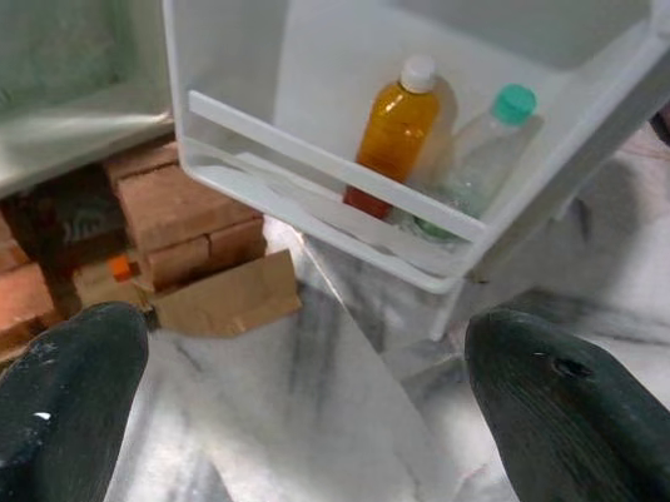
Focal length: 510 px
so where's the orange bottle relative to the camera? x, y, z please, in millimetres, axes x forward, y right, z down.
(455, 119, -166)
